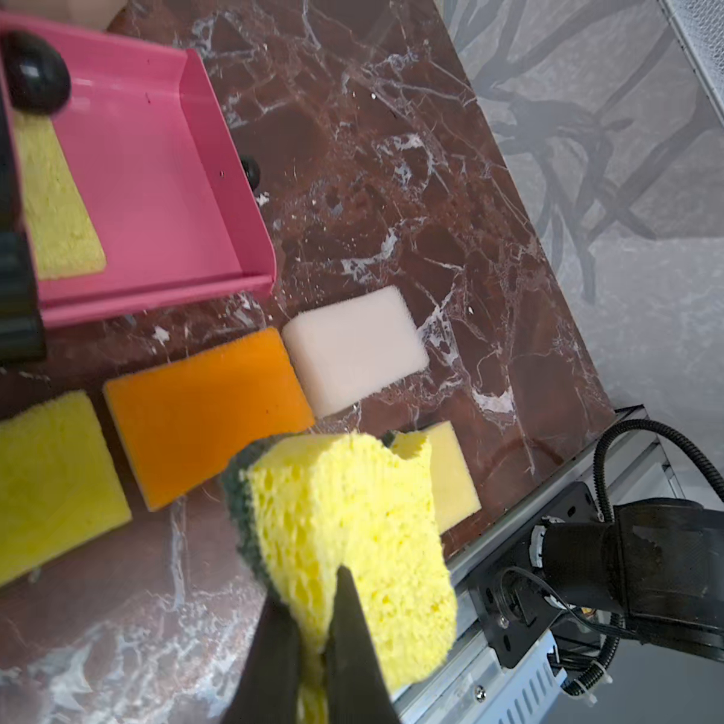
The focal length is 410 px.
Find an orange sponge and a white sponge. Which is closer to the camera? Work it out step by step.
Orange sponge: pixel (193, 408), depth ≈ 24.2 cm
White sponge: pixel (355, 345), depth ≈ 30.7 cm
Compare the depths: 24.2 < 30.7
Closer: orange sponge
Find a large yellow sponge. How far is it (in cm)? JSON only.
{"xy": [338, 493], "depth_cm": 9.1}
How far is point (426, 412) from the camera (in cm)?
36.0
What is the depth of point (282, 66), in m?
0.394
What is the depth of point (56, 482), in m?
0.200
